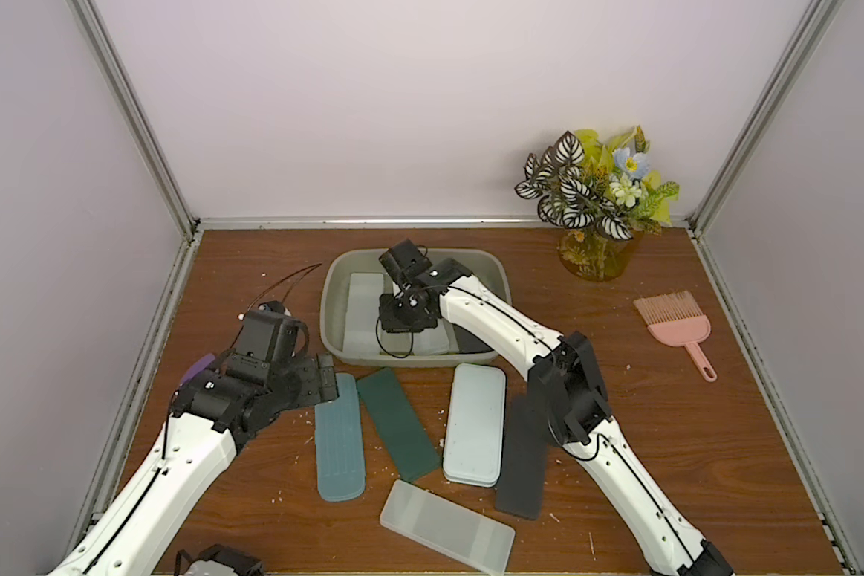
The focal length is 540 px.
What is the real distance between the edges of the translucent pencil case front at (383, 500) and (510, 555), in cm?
20.3
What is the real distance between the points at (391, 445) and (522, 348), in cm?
34.0
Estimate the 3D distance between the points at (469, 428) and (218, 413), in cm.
48.2
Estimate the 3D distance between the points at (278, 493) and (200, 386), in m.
0.39
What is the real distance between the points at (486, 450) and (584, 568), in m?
0.21
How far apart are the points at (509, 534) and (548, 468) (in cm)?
13.2
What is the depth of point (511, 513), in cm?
82.9
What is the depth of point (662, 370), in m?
1.00
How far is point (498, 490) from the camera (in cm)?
85.3
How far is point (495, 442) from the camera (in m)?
0.88
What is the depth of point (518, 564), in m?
0.79
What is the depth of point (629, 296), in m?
1.09
